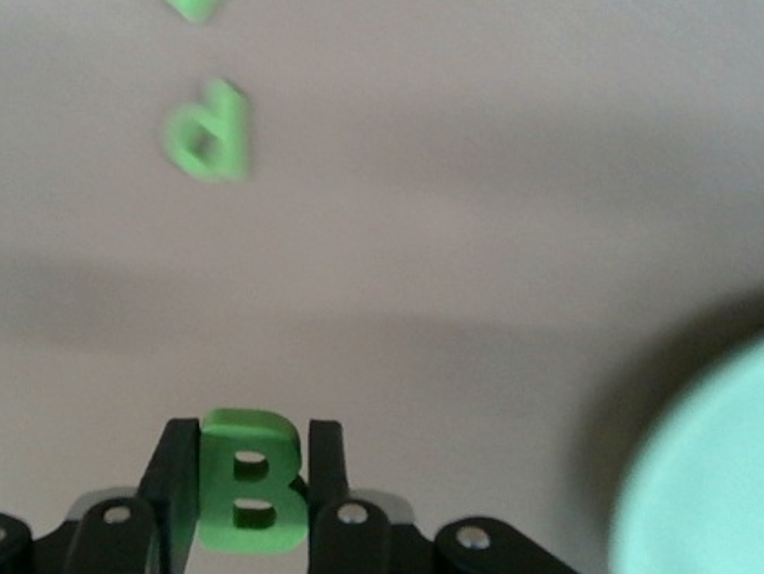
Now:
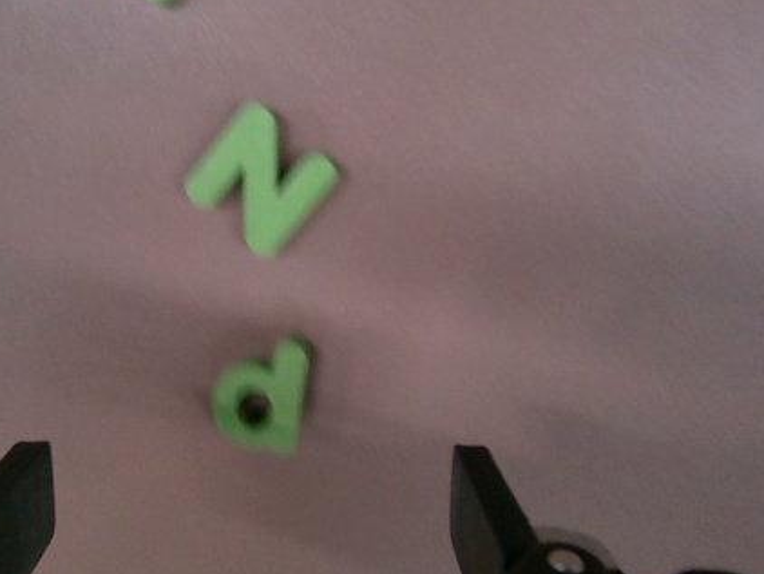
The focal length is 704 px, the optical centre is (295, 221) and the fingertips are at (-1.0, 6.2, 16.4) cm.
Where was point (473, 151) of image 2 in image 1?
out of view
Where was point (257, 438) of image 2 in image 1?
[209, 168]
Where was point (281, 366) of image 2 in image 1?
[221, 107]
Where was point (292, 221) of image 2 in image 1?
out of view
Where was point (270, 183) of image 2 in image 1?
out of view
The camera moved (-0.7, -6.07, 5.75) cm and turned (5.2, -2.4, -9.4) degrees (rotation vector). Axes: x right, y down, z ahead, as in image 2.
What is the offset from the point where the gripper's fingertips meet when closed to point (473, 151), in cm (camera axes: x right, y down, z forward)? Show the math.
In image 1: out of view, so can't triangulate
Estimated depth ≈ 18.4 cm
Right of the camera = (x - centre x) · depth / focal length = (473 - 295) · 18.4 / 704 = 4.7 cm
Down from the camera = (y - centre y) · depth / focal length = (151 - 221) · 18.4 / 704 = -1.8 cm
Offset = (right, down, depth) - fingertips = (4.7, -1.8, 18.4) - (-1.0, 6.2, 16.4) = (5.7, -8.0, 2.0) cm
Between the fingers? no
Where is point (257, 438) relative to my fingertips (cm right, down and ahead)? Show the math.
In image 1: (209, 168)
Lens distortion: small
Without the rotation = (209, 168) rotated by (-5.2, 2.4, 9.4) degrees = (243, 221)
Parallax in y = 221 - 438 = -217 px
Pixels from centre = 221 - 221 = 0 px
Depth = (focal length · move down - pixels from centre · move ahead) / parallax = (704 · (-6.07) - 0 · 5.75) / (-217) = (-4273.28 - 0) / (-217) = -4273.28 / (-217) = 19.7 cm
Right of the camera = (x - centre x) · depth / focal length = (257 - 295) · 19.7 / 704 = -1.1 cm
Down from the camera = (y - centre y) · depth / focal length = (438 - 221) · 19.7 / 704 = 6.1 cm
Offset = (right, down, depth) - fingertips = (-1.1, 6.1, 19.7) - (-1.0, 6.2, 16.4) = (-0.1, -0.1, 3.3) cm
Between the fingers? no
